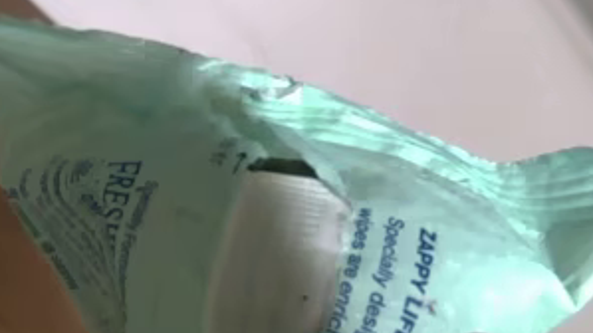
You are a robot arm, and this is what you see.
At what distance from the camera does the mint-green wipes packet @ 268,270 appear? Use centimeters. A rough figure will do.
Roughly 6 cm.
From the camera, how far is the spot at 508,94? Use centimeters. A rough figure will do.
I'd estimate 58 cm.
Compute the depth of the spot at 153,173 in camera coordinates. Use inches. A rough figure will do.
The depth is 3 in.
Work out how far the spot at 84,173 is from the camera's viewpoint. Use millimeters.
About 84 mm from the camera.
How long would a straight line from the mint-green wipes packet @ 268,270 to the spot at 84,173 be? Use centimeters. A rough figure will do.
It comes to 4 cm.
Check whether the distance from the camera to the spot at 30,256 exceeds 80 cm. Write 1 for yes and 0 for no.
0
